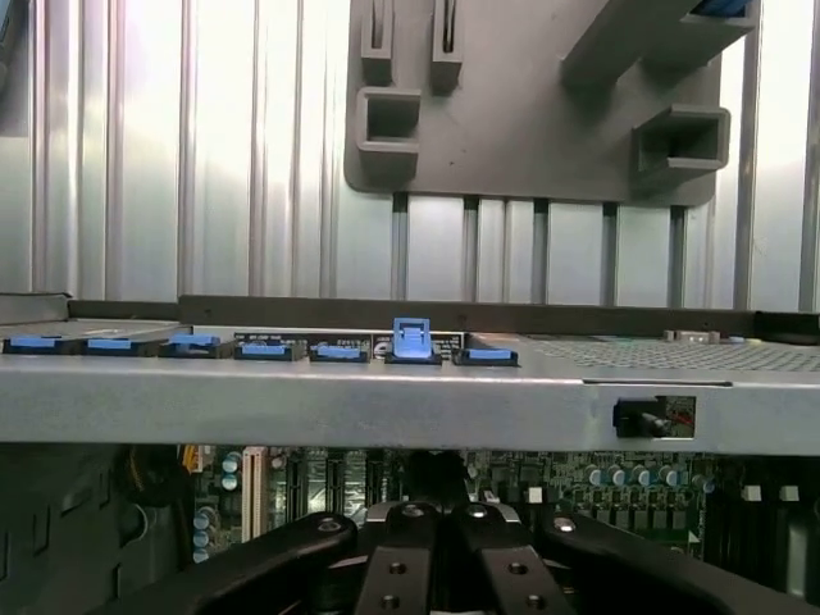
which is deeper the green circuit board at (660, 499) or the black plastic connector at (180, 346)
green circuit board
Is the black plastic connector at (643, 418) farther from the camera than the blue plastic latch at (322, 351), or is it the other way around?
blue plastic latch
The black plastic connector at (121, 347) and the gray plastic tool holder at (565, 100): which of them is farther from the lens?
gray plastic tool holder
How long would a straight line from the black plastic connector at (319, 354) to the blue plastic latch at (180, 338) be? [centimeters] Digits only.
3.8
